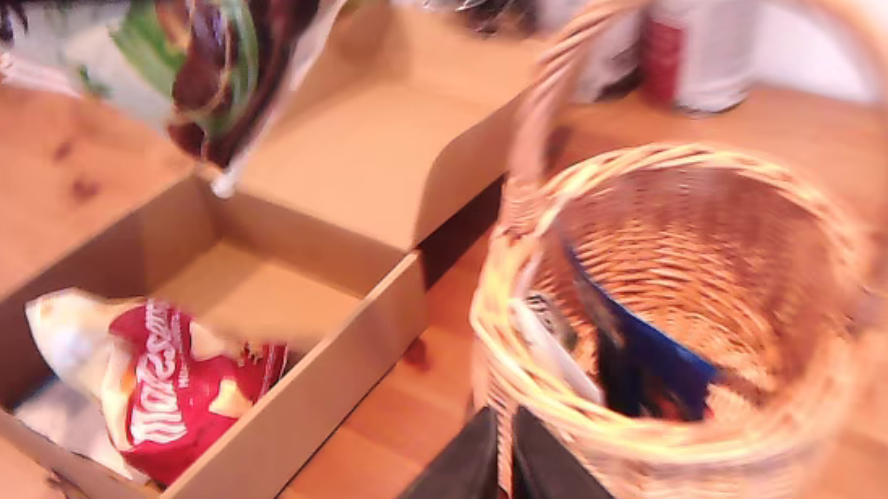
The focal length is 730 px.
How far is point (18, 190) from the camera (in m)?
0.645
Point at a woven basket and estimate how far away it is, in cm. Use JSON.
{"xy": [725, 248], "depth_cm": 45.0}
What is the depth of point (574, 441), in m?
0.299
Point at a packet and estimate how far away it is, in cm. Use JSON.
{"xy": [169, 381], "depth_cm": 41.3}
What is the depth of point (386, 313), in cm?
44.8
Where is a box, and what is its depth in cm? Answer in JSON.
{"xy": [389, 138], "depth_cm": 57.5}
